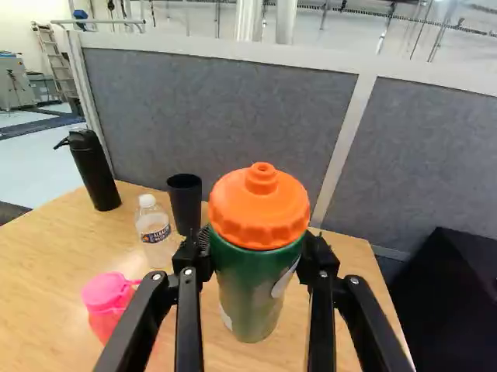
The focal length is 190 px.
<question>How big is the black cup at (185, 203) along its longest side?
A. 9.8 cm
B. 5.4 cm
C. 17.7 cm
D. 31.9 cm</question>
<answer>C. 17.7 cm</answer>
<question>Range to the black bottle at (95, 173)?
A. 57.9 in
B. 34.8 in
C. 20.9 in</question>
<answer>C. 20.9 in</answer>
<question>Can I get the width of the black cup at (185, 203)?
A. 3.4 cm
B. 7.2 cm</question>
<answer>B. 7.2 cm</answer>
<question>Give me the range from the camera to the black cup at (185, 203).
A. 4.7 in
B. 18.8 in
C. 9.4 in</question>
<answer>B. 18.8 in</answer>
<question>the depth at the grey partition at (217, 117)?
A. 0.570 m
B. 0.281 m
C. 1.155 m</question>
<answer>A. 0.570 m</answer>
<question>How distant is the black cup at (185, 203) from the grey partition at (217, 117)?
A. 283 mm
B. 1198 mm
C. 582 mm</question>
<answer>A. 283 mm</answer>
